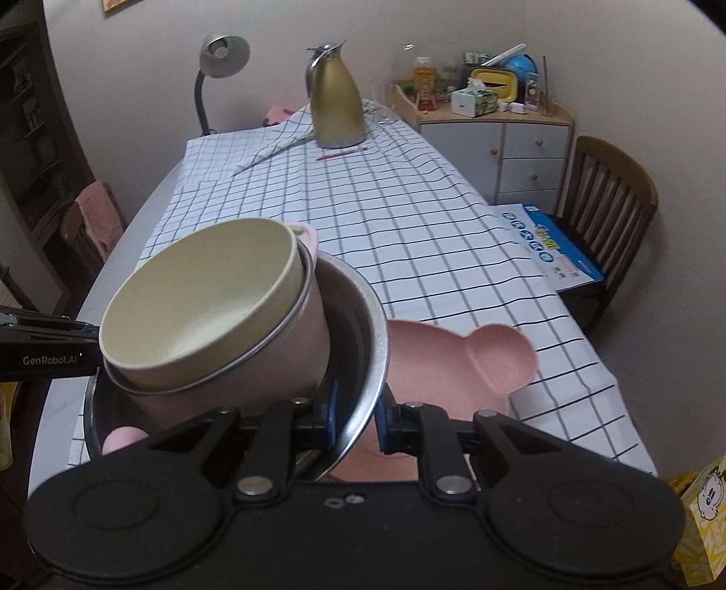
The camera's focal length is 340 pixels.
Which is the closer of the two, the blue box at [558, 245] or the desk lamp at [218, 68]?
Going with the desk lamp.
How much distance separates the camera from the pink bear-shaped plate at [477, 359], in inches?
Maybe 11.4 inches.
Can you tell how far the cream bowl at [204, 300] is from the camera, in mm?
Its depth is about 166 millimetres.
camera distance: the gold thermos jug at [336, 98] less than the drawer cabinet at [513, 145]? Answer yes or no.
Yes
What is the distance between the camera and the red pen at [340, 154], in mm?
762 millimetres.
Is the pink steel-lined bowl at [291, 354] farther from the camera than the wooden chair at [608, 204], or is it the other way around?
That would be the wooden chair.
